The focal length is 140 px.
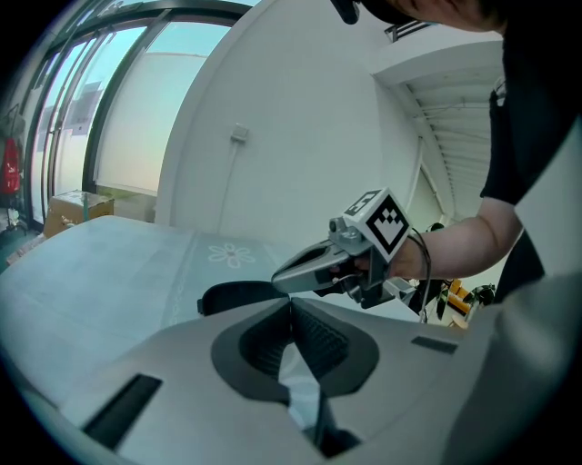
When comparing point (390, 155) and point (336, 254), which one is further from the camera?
point (390, 155)

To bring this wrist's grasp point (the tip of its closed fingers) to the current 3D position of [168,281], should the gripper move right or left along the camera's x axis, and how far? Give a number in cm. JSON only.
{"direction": "left", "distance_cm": 26.7}

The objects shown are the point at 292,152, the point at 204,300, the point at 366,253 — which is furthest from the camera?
the point at 292,152

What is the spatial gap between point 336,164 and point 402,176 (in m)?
1.021

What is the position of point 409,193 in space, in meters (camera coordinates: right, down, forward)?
(1.524, -0.488, 1.409)

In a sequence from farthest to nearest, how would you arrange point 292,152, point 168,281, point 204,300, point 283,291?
point 292,152 → point 168,281 → point 204,300 → point 283,291

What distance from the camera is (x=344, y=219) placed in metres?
0.194

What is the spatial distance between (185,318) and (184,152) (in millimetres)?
791

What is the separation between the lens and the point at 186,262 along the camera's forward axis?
1.014ft

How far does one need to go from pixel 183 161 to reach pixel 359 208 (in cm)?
85.3

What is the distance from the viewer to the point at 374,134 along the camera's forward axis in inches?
36.90

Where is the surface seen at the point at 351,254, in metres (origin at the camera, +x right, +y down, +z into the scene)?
(0.069, 0.026, 0.148)

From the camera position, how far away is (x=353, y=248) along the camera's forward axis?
155mm

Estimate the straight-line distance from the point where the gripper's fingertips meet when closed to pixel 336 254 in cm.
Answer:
7.6

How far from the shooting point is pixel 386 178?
1.150 meters

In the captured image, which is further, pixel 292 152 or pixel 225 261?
pixel 292 152

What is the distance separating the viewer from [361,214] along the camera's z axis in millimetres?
142

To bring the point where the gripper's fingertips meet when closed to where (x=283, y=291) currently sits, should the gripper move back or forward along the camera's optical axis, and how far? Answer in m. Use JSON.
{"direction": "forward", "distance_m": 0.060}

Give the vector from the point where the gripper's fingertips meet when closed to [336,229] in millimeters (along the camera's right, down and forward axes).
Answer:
(60, -57, 87)

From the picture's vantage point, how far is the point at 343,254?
0.516 feet

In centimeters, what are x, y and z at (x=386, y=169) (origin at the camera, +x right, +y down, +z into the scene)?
(92.5, -60.9, 111.4)

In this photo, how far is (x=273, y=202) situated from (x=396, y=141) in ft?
4.759

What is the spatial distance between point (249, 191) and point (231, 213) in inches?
6.74

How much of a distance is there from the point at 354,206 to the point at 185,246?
1.552ft

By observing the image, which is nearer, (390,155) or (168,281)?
(168,281)

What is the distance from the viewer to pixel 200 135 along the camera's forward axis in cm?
56.4

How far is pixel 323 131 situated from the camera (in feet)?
2.593
